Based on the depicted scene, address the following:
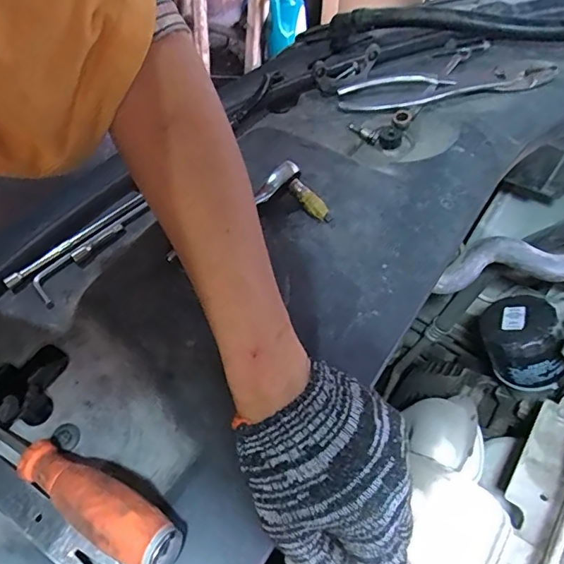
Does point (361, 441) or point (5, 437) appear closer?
point (361, 441)

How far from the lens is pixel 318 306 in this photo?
34.8 cm

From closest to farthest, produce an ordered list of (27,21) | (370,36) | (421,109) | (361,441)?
(27,21)
(361,441)
(421,109)
(370,36)

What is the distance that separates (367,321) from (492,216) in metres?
0.469

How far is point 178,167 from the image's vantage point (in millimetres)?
258

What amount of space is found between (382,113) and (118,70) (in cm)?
30.0

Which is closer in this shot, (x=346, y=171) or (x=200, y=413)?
(x=200, y=413)

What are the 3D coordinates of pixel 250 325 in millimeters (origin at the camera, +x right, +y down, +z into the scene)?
(-18, 24, 267)

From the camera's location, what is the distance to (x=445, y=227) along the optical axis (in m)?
0.383

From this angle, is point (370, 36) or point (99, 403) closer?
point (99, 403)

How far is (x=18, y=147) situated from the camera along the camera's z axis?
25.8cm

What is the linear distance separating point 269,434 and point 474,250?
0.335m

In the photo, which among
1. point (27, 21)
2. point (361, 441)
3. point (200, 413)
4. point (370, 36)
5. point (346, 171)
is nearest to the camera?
point (27, 21)

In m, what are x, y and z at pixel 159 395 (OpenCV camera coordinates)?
(-0.082, 0.075, 0.312)

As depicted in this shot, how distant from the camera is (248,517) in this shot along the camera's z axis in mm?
275

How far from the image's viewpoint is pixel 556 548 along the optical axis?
0.357 meters

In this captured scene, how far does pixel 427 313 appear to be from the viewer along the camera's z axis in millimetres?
797

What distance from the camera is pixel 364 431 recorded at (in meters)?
0.261

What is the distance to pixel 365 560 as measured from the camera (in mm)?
242

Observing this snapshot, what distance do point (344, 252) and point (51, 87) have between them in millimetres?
227

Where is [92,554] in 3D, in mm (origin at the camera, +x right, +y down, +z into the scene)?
(-107, 152, 261)

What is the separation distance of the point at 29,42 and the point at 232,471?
0.252 meters

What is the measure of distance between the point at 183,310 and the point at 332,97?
288 mm
